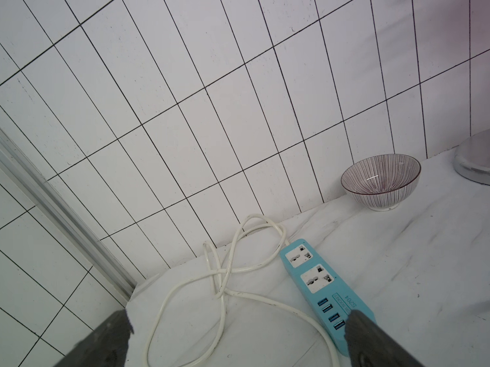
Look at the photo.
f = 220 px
If the image were rotated 180 degrees, which side would the power strip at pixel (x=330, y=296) be on, right or left? Answer in JSON. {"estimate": "left"}
If you ran np.flipud on the photo, which side would the power strip appear on, right or left? Answer in JSON. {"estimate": "right"}
Reading the photo left to right like a line of English text, do you come to the small ribbed bowl at pixel (x=380, y=181) after or before the photo's centre? Answer in JSON. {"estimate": "after"}
